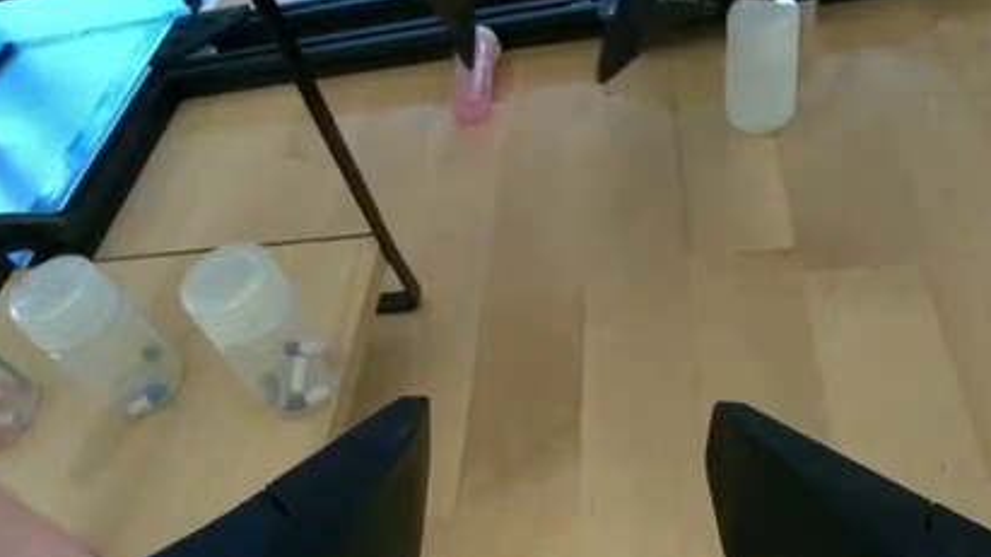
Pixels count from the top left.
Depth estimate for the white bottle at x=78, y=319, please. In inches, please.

10.4 inches

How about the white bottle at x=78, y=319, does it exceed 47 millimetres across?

No

